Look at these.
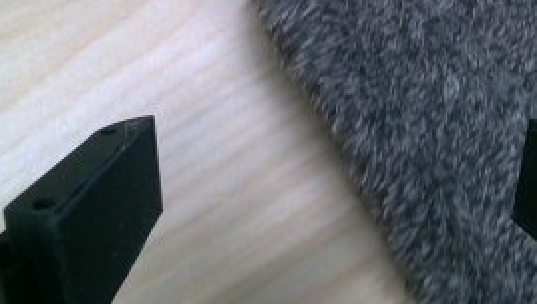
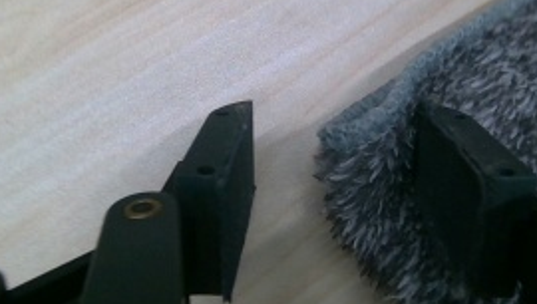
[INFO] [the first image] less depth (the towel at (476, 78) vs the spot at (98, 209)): the spot at (98, 209)
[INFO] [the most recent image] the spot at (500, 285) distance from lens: 0.070 metres
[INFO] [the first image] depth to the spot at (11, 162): 0.130 metres
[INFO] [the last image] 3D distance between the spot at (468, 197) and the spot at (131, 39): 0.098 metres
